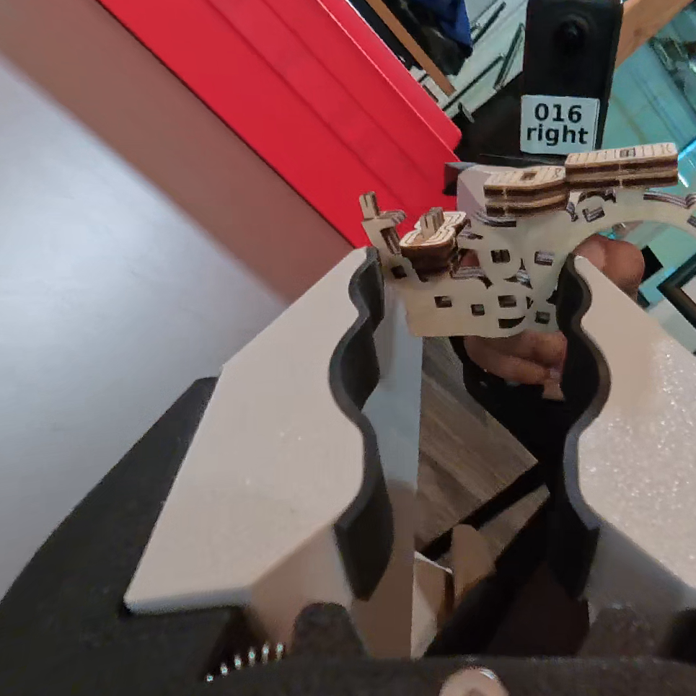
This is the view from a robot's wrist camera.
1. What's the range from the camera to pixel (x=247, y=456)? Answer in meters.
0.085m.
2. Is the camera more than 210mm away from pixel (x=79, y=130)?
Yes.
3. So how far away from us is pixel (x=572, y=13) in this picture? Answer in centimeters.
24.1cm.
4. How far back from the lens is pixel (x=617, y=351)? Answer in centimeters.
9.1cm.
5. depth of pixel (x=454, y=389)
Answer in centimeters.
245.4cm.
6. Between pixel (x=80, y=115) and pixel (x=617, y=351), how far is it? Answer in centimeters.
27.8cm.
